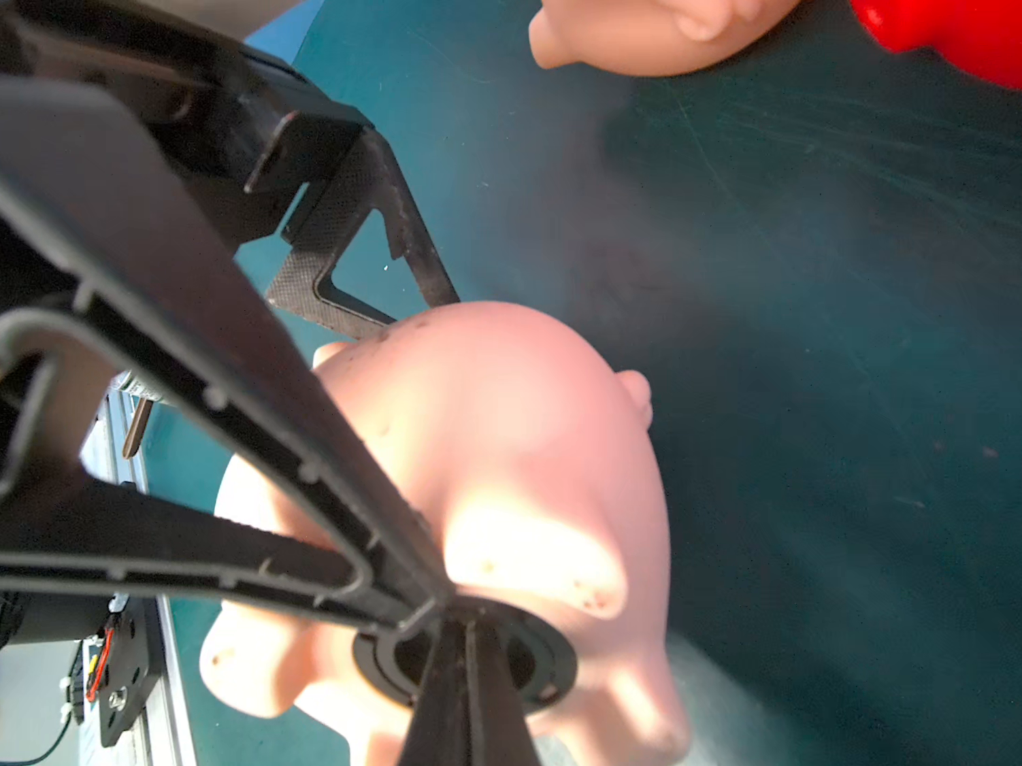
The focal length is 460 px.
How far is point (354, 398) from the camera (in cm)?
9.9
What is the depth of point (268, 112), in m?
0.107
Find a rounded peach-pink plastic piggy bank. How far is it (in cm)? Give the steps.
Location: (642, 38)
Edge pixels: (529, 38), (757, 38)
Size in pixels = 757 − 529 = 228 px
Actual size ≈ 8.6 cm
Depth = focal length × actual size / size in pixels = 460 × 8.6 / 228 = 17.4 cm
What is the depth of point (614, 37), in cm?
17.1
